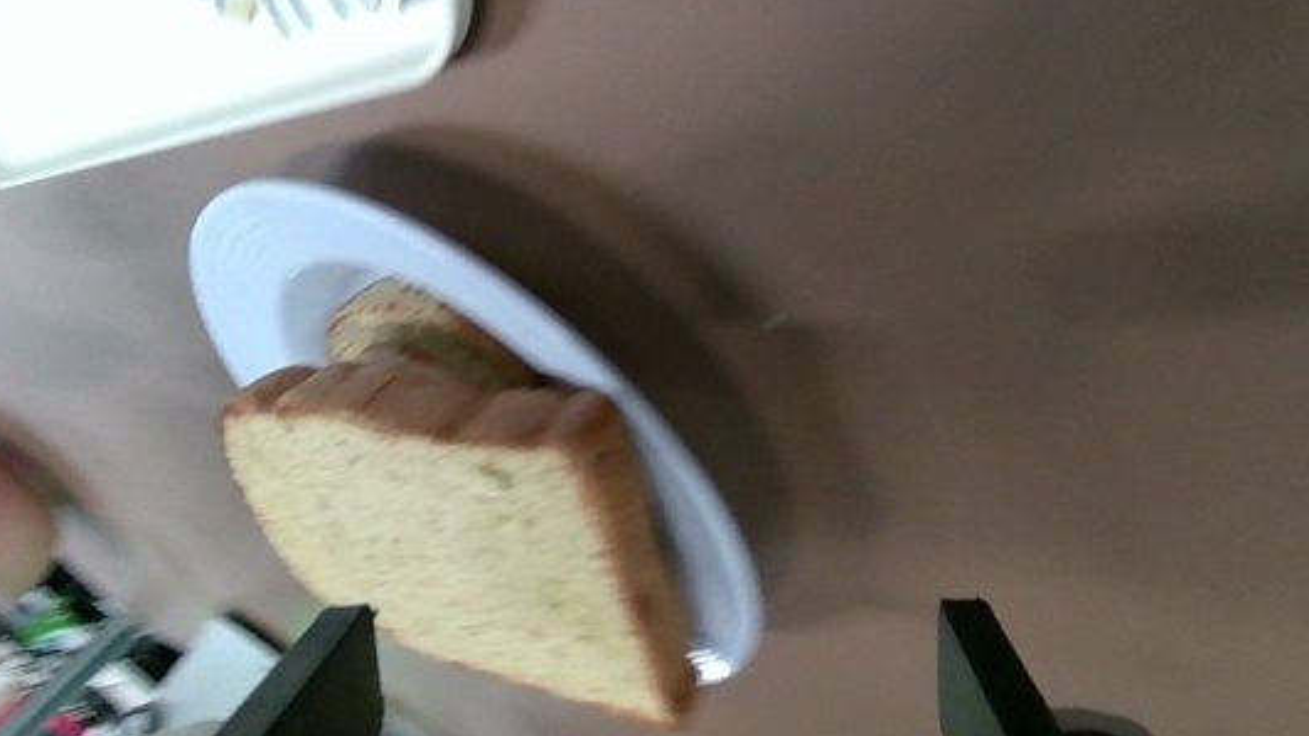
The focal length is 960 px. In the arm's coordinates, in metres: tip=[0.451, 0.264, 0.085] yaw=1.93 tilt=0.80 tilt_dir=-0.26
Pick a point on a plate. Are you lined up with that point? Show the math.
Plate: at (284, 252)
Where the gripper would land if lowered vertically: (862, 310)
Error right in the image ≈ -0.176 m
Error up in the image ≈ -0.036 m (as if seen from straight overhead; perspective puts the point's pixel above the landing spot)
Image right, in the arm's axes = (cos(yaw), sin(yaw)) = (cos(1.93), sin(1.93)) = (-0.352, 0.936)
Image up, in the arm's axes = (-sin(yaw), cos(yaw)) = (-0.936, -0.352)
Move = error right * image right + error up * image up = -0.176 * (-0.352, 0.936) + (-0.036) * (-0.936, -0.352) = (0.096, -0.152) m
New position = tip + move = (0.451, 0.264) + (0.096, -0.152) = (0.547, 0.112) m
Length of the move = sqrt(0.096^2 + (-0.152)^2) = 0.180 m
Lined up (within 0.02 m)? 0.180 >= 0.02, so no
